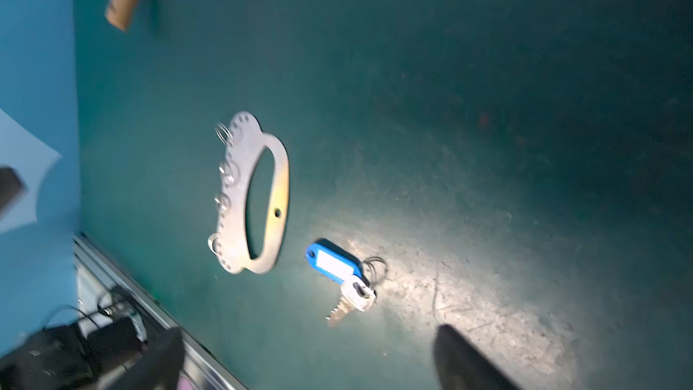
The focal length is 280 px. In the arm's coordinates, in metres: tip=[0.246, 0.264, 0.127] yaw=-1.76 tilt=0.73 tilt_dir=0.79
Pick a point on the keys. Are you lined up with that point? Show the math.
Keys: at (344, 274)
Where the gripper would land, going straight down: (405, 246)
Offset right in the picture ≈ -0.044 m
Offset up in the picture ≈ -0.028 m
Picture right, in the arm's axes = (cos(yaw), sin(yaw)) = (cos(-1.76), sin(-1.76)) = (-0.188, -0.982)
Picture up, in the arm's axes = (-sin(yaw), cos(yaw)) = (0.982, -0.188)
Move = offset right · picture right + offset up · picture up = -0.044 · (-0.188, -0.982) + (-0.028) · (0.982, -0.188) = (-0.019, 0.048) m
New position = tip + move = (0.246, 0.264) + (-0.019, 0.048) = (0.227, 0.312) m
Length of the move = √((-0.019)² + 0.048²) = 0.052 m
Lined up (within 0.02 m)? 0.052 ≥ 0.02, so no
